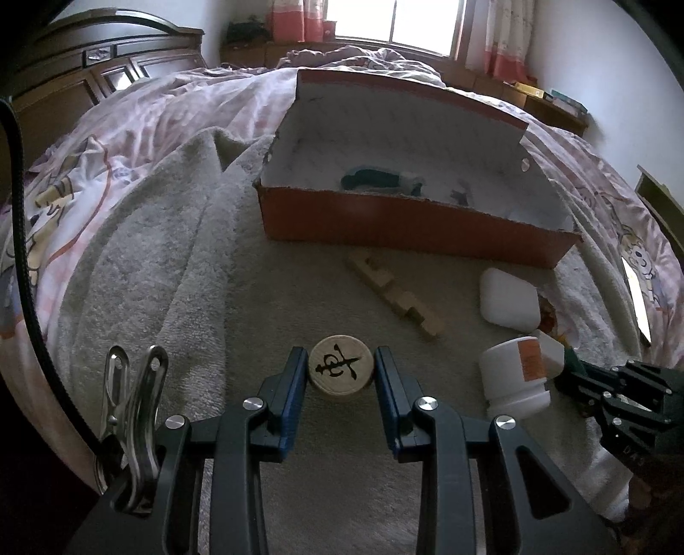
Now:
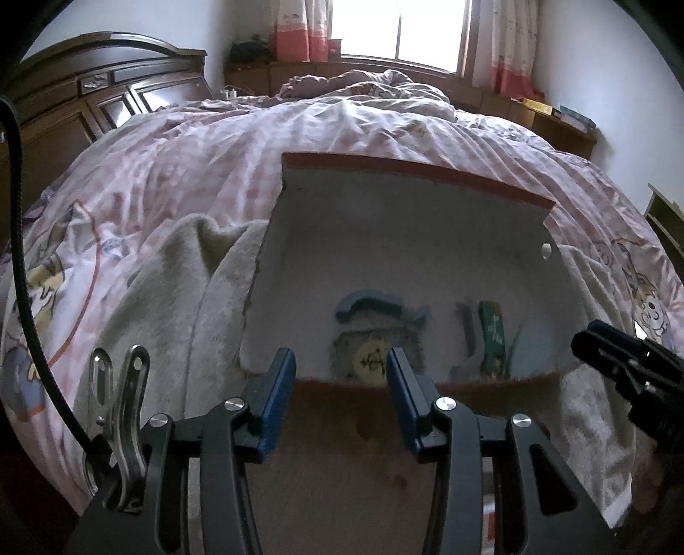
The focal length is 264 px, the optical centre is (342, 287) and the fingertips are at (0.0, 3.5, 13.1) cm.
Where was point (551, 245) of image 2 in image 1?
[529, 160]
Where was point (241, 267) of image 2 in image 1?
[254, 161]
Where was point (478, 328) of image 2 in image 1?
[471, 204]
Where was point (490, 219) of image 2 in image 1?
[474, 134]
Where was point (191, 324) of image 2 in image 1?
[207, 193]
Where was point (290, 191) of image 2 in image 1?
[302, 101]
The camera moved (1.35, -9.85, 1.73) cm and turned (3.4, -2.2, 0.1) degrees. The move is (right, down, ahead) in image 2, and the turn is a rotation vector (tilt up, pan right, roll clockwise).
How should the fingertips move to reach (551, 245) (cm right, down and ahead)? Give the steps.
Same point in image 1: (529, 160)
Lens distortion: too large to triangulate
Depth ≈ 21.7 cm
Right of the camera ≈ 22.6 cm
Down from the camera ≈ -4.5 cm
Offset = (right, down, depth) - fingertips = (22.6, -4.5, 21.7) - (0.0, 3.5, 13.1) = (22.6, -8.0, 8.6) cm
Between the fingers? no
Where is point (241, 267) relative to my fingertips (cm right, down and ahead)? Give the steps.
Same point in image 1: (254, 161)
Lens distortion: too large to triangulate
Depth ≈ 23.5 cm
Right of the camera ≈ -9.5 cm
Down from the camera ≈ -1.8 cm
Offset = (right, down, depth) - fingertips = (-9.5, -1.8, 23.5) - (0.0, 3.5, 13.1) = (-9.5, -5.3, 10.4) cm
Between the fingers? no
